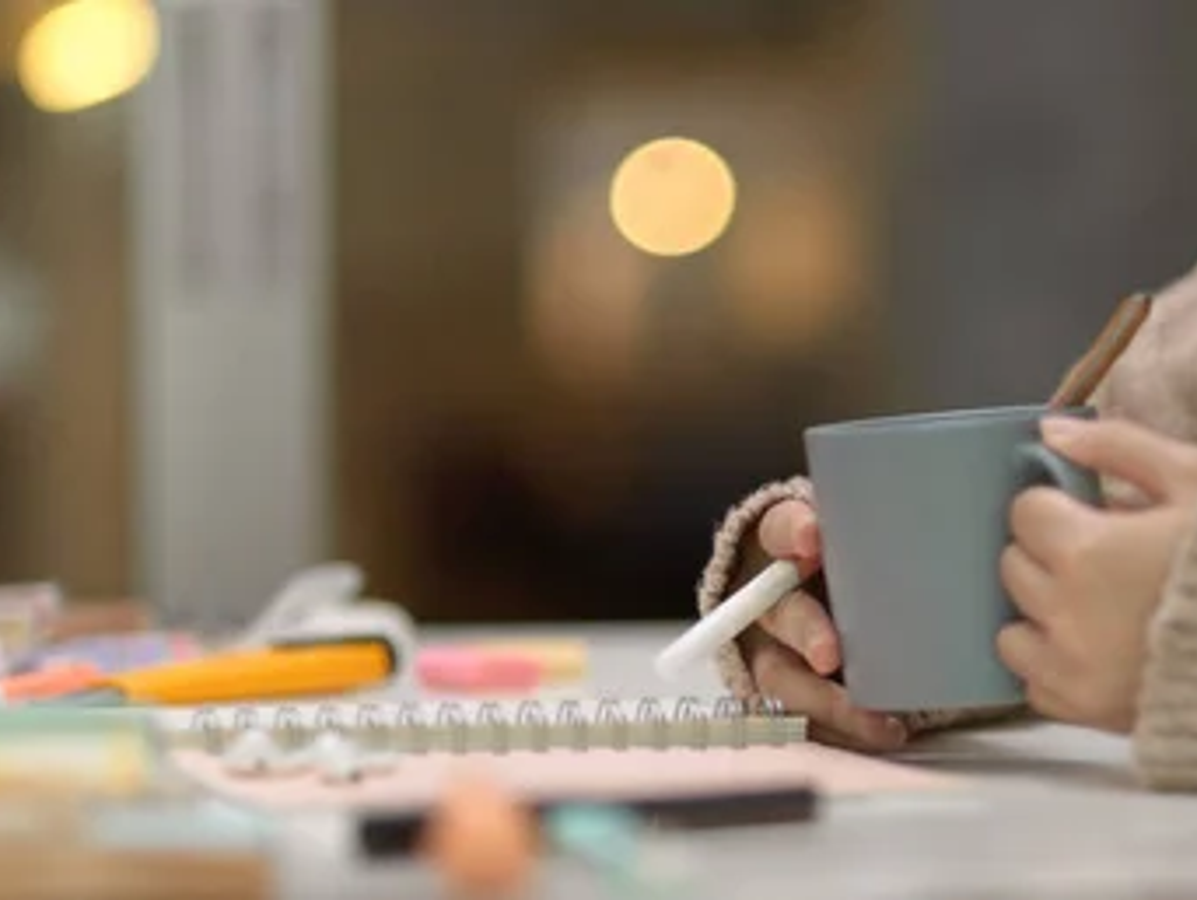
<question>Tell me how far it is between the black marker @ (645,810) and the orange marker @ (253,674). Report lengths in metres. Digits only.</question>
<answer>0.51</answer>
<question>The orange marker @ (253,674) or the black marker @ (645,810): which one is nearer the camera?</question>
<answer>black marker</answer>
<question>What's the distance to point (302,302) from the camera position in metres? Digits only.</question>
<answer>2.30</answer>
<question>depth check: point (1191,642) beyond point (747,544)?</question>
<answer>Nope</answer>
